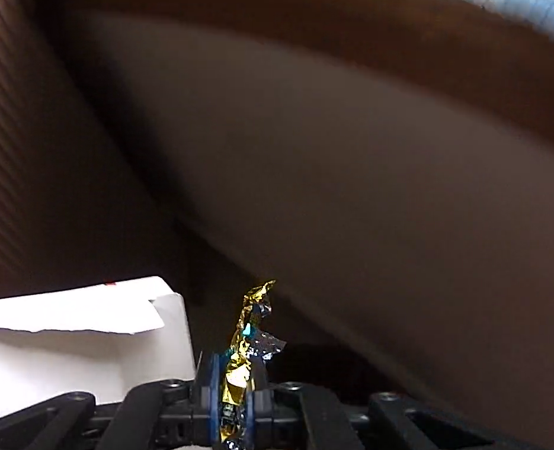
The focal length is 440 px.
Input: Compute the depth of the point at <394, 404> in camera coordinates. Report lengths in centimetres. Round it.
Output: 8 cm
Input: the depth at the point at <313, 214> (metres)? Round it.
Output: 0.47 m
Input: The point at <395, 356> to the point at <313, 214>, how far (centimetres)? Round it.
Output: 29 cm
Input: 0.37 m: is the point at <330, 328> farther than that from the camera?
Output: Yes
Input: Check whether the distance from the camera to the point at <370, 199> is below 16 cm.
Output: No
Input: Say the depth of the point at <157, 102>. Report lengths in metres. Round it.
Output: 0.51 m
